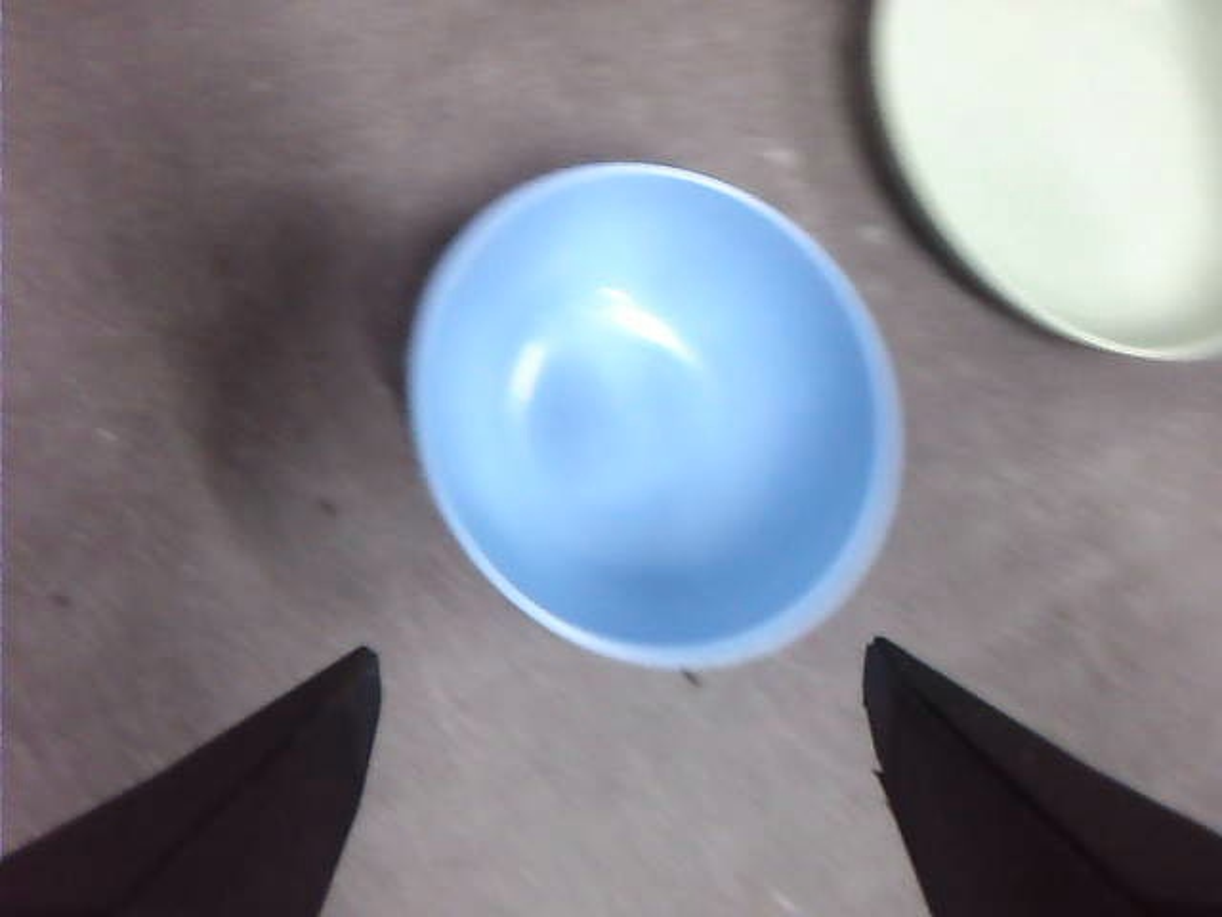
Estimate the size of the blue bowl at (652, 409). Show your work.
Physical size ≈ 14.4 cm
Edges: (508, 193), (802, 634)
Size in pixels = √((802 − 508)² + (634 − 193)²) = 530 px
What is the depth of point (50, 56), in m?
0.264
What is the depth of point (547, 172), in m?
0.299
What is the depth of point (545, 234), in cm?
25.2
